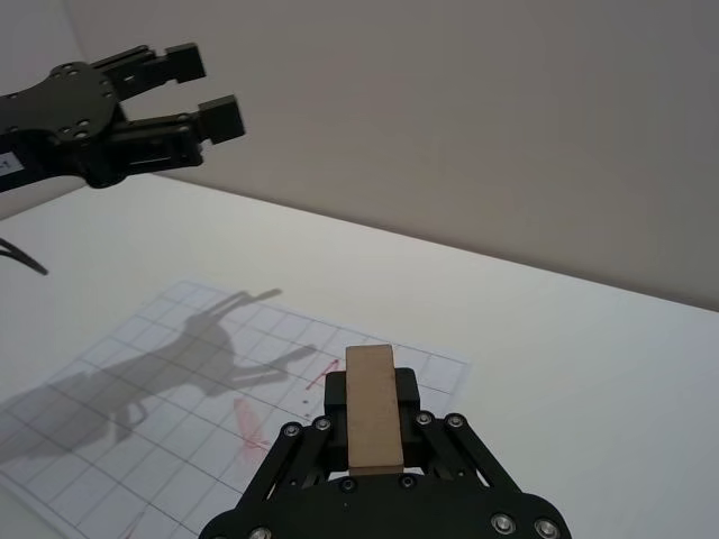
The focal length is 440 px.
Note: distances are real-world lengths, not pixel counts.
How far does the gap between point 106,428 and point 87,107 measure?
0.22m

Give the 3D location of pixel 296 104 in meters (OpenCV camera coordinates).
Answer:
(-0.069, -0.172, 0.461)

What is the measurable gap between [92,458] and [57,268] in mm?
261

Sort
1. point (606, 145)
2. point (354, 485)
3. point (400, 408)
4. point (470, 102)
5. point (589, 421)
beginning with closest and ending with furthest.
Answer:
point (354, 485) → point (400, 408) → point (589, 421) → point (606, 145) → point (470, 102)

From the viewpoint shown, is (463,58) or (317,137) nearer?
(463,58)

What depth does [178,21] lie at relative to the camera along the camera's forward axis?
0.48 metres

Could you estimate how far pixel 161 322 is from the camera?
0.39 metres

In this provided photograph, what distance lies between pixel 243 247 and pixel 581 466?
356mm

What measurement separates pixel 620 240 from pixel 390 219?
0.710 feet

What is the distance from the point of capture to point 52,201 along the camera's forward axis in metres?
0.59

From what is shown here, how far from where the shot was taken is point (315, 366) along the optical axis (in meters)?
0.34

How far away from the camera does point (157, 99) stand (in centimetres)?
56.4

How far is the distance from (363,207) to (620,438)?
0.32 metres

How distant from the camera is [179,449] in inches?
11.59

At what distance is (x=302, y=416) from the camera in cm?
30.3

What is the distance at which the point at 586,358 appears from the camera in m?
0.32

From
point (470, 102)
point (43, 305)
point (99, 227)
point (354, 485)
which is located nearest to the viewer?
point (354, 485)

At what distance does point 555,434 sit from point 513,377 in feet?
0.15

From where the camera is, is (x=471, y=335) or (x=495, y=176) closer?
(x=471, y=335)

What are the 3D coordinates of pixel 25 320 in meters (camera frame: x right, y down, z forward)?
(-0.317, 0.048, 0.412)

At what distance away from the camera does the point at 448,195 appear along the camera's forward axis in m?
0.42

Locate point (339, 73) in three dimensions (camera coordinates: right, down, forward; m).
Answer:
(-0.021, -0.185, 0.414)

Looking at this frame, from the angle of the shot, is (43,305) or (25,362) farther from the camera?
(43,305)
